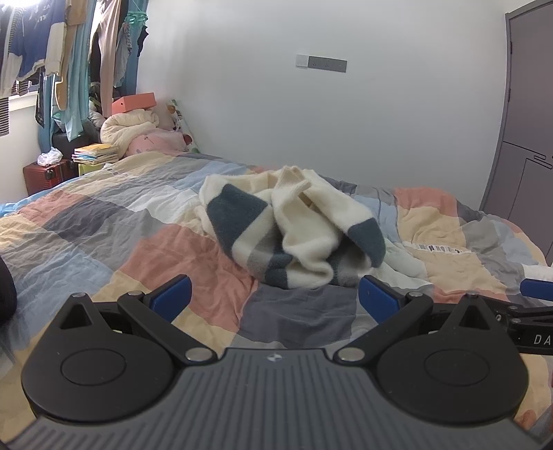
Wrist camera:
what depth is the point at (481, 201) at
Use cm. 152.2 cm.
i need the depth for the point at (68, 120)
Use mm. 1068 mm.
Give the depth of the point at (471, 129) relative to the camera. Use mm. 1364 mm.
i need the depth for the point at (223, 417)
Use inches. 1.5 in.
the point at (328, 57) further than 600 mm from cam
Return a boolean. True
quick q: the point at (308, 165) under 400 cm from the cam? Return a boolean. True
